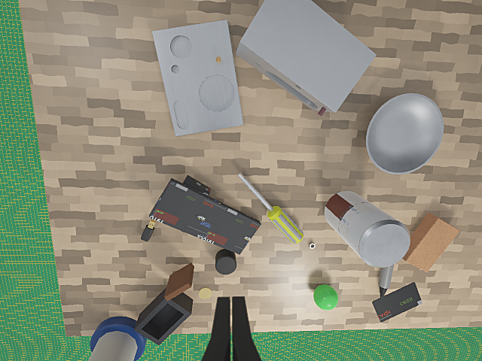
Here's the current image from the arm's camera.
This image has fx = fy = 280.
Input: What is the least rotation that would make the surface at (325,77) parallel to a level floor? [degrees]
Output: roughly 0 degrees
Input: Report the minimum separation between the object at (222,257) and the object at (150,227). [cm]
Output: roughly 11 cm
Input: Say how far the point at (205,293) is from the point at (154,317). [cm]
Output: roughly 10 cm
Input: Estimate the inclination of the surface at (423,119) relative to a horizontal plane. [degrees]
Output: roughly 36 degrees
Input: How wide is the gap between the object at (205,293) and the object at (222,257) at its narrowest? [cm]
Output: roughly 5 cm
